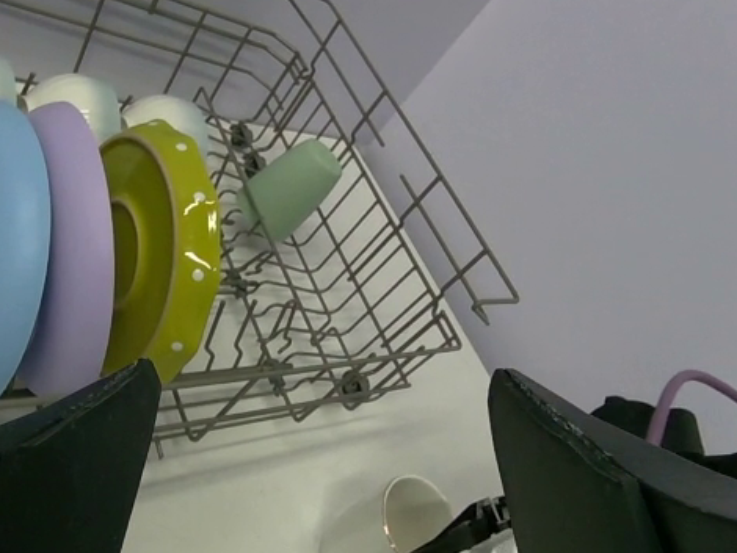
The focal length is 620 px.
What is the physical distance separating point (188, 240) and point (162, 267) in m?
0.04

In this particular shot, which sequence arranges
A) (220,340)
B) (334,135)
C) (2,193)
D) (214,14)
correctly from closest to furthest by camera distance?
(2,193) → (220,340) → (214,14) → (334,135)

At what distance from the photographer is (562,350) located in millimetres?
868

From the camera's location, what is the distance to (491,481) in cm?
75.4

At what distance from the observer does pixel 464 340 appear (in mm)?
914

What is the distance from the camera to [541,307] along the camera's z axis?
2.912 ft

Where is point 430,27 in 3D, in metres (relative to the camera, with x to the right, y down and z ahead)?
(0.089, -0.361, 0.908)

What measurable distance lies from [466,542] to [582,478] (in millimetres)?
374

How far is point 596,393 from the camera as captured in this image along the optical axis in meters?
0.84

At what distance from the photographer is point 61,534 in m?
0.10

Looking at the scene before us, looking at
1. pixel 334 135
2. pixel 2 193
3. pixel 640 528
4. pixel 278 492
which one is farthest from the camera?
pixel 334 135

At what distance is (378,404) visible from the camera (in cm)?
71.1

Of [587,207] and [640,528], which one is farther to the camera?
[587,207]

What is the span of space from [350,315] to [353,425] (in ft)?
0.52

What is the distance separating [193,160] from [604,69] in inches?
24.77

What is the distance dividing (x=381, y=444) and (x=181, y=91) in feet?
1.64

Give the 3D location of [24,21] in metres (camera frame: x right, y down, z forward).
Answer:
(-0.344, -0.256, 0.608)

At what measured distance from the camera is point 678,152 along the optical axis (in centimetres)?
76.4

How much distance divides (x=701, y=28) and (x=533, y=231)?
31.2 centimetres

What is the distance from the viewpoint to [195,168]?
39.0cm

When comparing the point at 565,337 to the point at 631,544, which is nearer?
the point at 631,544

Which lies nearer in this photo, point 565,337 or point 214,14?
point 214,14

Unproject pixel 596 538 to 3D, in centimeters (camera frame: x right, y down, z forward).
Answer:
(3.3, 3.7, 8.7)
